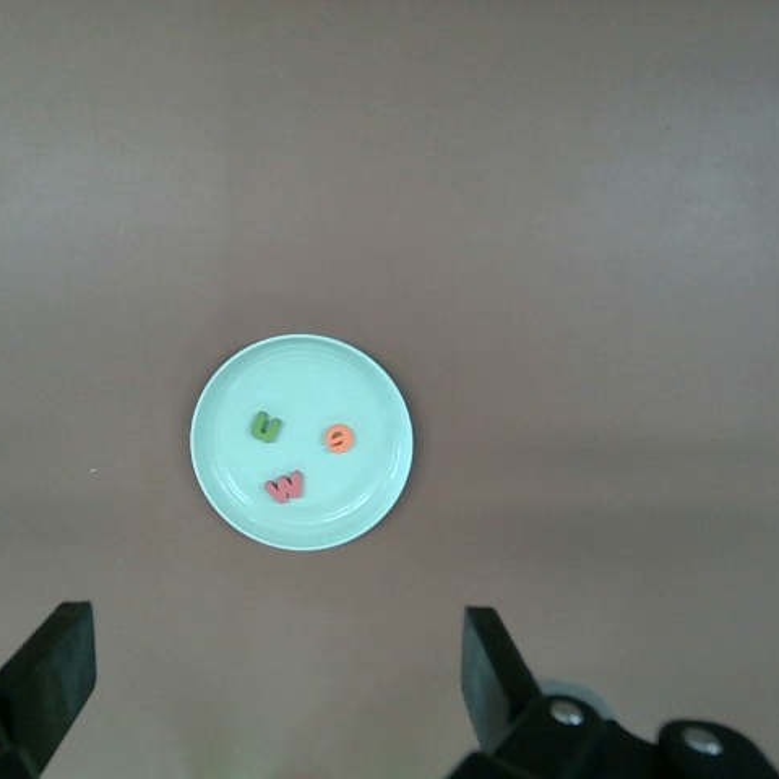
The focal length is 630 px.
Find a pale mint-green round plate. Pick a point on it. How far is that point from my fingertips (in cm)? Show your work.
Where the fingertips would meet: at (283, 620), depth ≈ 16.4 cm
Pale mint-green round plate: at (315, 382), depth ≈ 56.7 cm
Forward = object depth - fingertip depth = 56.7 - 16.4 = 40.3 cm
Right of the fingertips ≈ 0.2 cm
Down from the fingertips ≈ -6.9 cm
Total distance = sqrt(forward^2 + right^2 + down^2) = sqrt(40.3^2 + 0.2^2 + (-6.9)^2) = 40.9 cm
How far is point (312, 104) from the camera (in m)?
0.533
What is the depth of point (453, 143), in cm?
53.3
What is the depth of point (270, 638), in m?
0.618
